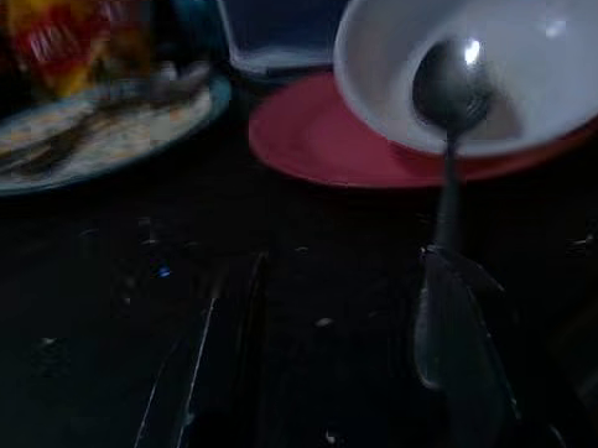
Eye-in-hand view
Range to the spot at [435, 45] (centimeters)? Return JSON.

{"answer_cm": 26.2}

Say the depth of the spot at [354, 244]. I need it in centimeters. Return JSON.

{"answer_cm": 23.0}

What's the camera depth reading for the spot at [484, 119] (centimeters)? Return JSON.

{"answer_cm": 23.6}

How far from the camera would you say the spot at [84, 291] is (centimeters)? Return JSON.

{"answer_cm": 24.1}

is the spot at [571, 21] more distant from the lens than the spot at [199, 107]
Return JSON.

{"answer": false}

Can you measure the spot at [65, 288] to the spot at [84, 291] (centimeters)? Return JSON.

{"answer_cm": 1.3}

